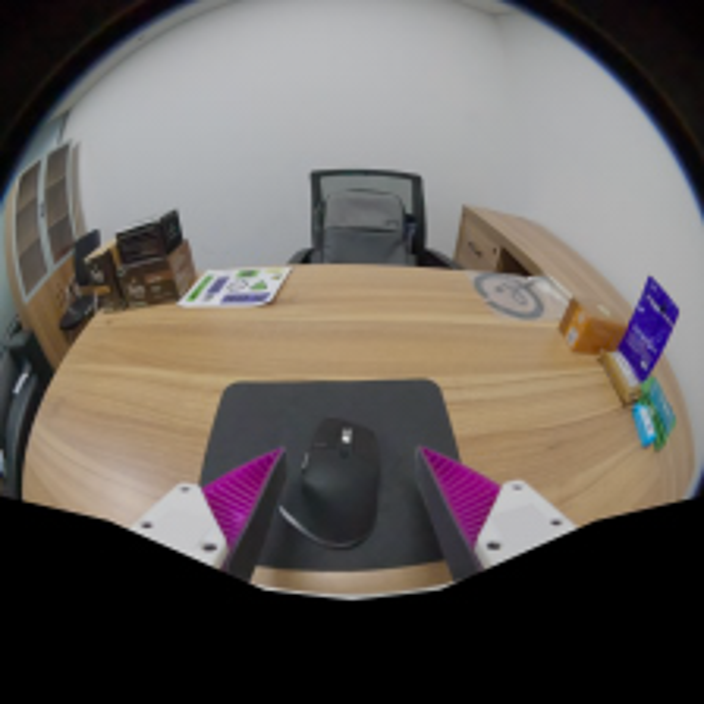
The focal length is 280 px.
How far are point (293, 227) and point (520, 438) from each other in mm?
1607

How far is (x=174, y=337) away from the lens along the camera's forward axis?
368mm

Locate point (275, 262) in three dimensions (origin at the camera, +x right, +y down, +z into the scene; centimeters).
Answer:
(-49.9, -56.8, 166.2)

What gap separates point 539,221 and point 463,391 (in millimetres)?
1424

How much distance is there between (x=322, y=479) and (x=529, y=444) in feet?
0.766

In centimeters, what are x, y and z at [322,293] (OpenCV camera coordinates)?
(-5.2, -9.7, 45.9)

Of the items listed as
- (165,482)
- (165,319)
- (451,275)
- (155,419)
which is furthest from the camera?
(451,275)

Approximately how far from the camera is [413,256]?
895mm

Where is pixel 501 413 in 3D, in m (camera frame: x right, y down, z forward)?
(0.176, 0.074, 0.286)

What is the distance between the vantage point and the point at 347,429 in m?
0.240

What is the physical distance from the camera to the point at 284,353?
35.1cm

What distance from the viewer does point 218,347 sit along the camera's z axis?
1.169 ft

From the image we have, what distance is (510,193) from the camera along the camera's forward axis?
1287mm

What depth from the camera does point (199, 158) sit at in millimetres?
1142

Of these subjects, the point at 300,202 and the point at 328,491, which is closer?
the point at 328,491

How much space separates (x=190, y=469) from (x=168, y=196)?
73.38 inches

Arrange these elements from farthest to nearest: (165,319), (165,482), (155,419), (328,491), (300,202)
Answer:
1. (300,202)
2. (165,319)
3. (155,419)
4. (165,482)
5. (328,491)

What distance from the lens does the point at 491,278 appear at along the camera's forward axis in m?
0.535

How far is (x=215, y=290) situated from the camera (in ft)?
1.541

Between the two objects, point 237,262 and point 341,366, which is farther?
point 237,262

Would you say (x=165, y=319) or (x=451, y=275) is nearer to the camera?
(x=165, y=319)

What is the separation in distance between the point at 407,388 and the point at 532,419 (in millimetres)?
167

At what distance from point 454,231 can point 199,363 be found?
5.339 feet
